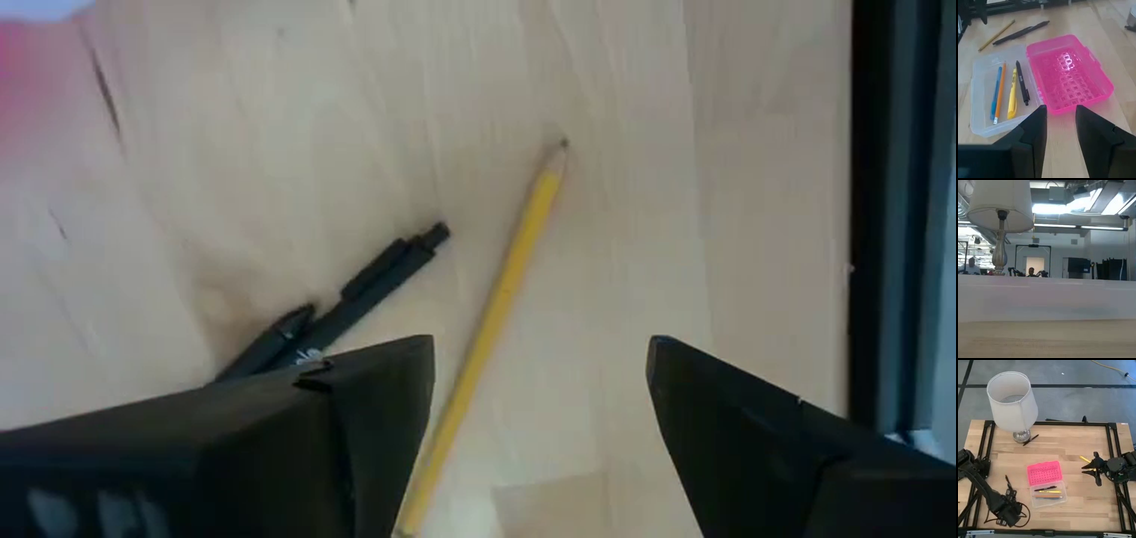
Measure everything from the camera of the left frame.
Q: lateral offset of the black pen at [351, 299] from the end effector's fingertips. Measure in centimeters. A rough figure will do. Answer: Just about 6 cm left.
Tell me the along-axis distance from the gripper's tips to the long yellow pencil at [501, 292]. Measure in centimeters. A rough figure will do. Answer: Approximately 6 cm.
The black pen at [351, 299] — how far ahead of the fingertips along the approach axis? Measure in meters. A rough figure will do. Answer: About 0.06 m along the axis.
